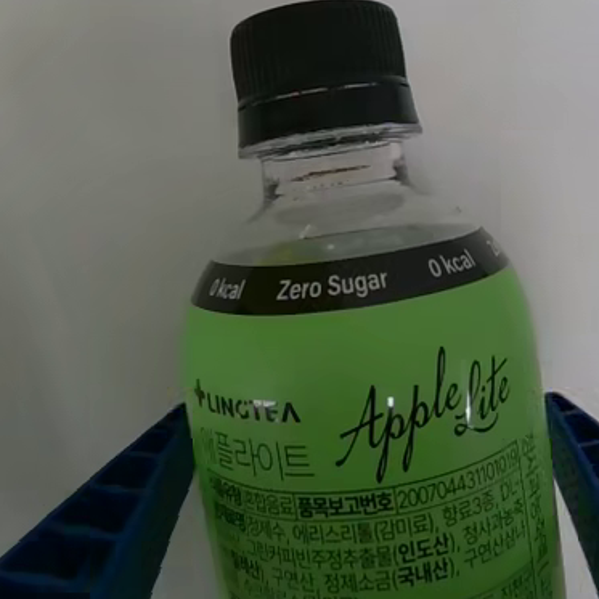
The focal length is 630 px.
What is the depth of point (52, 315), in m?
0.135
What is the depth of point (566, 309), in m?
0.161
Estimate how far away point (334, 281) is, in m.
0.088
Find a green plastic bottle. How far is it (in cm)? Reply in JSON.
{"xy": [365, 405], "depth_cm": 8.5}
